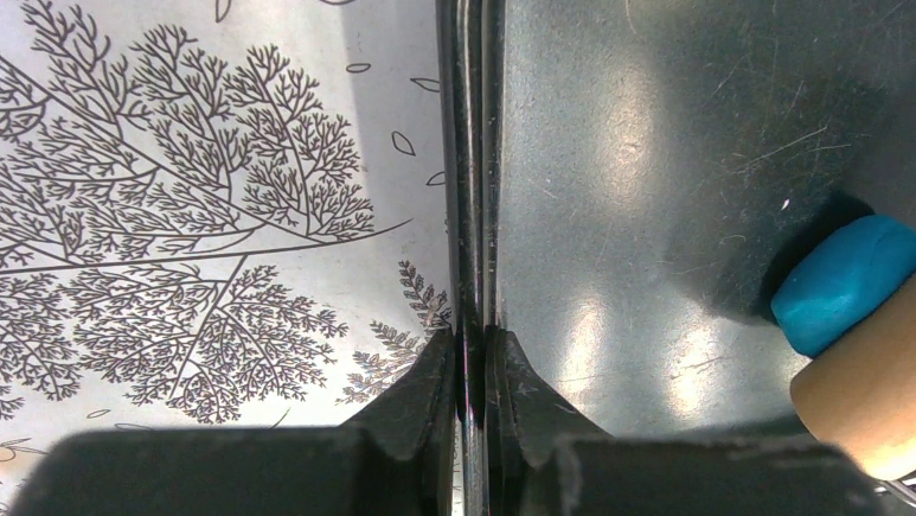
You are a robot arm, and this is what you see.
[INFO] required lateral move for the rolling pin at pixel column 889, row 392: Right.
